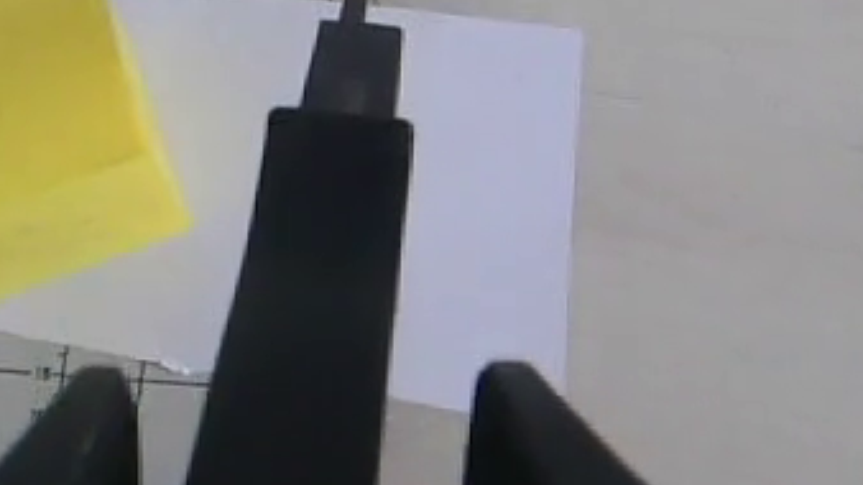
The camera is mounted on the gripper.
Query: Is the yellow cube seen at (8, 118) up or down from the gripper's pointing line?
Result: down
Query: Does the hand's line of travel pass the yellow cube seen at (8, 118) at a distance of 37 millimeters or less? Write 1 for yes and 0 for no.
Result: 0
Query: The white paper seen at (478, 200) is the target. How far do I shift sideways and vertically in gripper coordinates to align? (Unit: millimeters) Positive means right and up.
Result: 47, -64
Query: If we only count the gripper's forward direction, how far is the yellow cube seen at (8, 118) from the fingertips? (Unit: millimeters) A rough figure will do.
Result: 159
